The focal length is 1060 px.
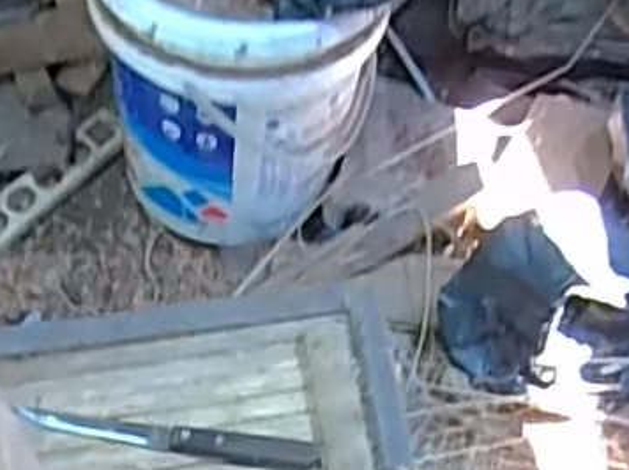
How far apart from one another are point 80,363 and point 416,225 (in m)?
0.559

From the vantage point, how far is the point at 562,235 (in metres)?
1.119

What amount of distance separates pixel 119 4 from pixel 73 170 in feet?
1.163

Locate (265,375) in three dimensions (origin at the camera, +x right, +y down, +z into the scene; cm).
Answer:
(-3.2, 9.2, 68.8)

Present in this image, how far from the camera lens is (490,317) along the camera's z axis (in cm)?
107.1

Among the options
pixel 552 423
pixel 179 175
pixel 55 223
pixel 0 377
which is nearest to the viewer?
pixel 0 377

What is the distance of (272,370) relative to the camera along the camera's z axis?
0.692 m

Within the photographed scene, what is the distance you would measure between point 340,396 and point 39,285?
0.667 m

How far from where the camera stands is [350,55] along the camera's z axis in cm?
106.2

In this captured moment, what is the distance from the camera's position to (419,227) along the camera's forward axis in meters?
1.181

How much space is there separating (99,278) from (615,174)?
602 mm

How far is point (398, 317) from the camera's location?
1.151 meters

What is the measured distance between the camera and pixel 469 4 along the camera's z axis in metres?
1.412

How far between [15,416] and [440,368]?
542mm

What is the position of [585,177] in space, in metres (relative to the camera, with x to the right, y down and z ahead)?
(0.310, -0.066, 1.211)

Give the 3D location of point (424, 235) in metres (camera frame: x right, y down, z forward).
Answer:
(0.123, 0.001, 1.182)

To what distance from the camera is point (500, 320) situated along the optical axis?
106.9cm

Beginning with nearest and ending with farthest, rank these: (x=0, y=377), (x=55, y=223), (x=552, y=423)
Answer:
(x=0, y=377) → (x=552, y=423) → (x=55, y=223)

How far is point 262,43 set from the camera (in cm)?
98.1

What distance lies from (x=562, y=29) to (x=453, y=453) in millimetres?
612

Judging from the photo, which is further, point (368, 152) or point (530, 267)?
point (368, 152)

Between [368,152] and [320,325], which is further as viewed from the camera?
[368,152]

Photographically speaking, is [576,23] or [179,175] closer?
[179,175]
